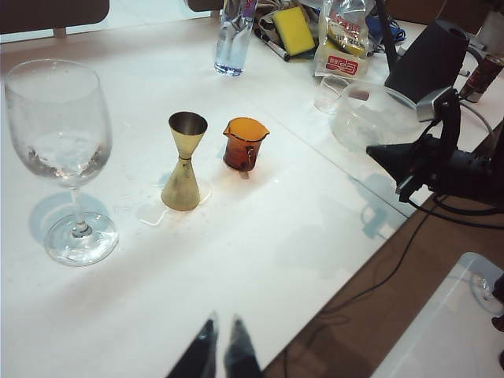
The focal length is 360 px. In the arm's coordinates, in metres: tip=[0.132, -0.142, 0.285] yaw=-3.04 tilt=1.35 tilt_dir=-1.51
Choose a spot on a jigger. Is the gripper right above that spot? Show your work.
Jigger: pixel (185, 161)
Going straight down, the gripper lands: below the image
Error right in the image ≈ -0.053 m
Error up in the image ≈ 0.300 m
Image right, in the arm's axes = (cos(yaw), sin(yaw)) = (cos(-3.04), sin(-3.04)) = (-0.995, -0.101)
Image up, in the arm's axes = (-sin(yaw), cos(yaw)) = (0.101, -0.995)
Move = error right × image right + error up × image up = -0.053 × (-0.995, -0.101) + 0.300 × (0.101, -0.995) = (0.083, -0.293) m
Goal = tip + move = (0.132, -0.142) + (0.083, -0.293) = (0.215, -0.435) m
Distance to move = √(0.083² + (-0.293)²) = 0.305 m
Lined up (within 0.02 m)? 0.305 ≥ 0.02, so no
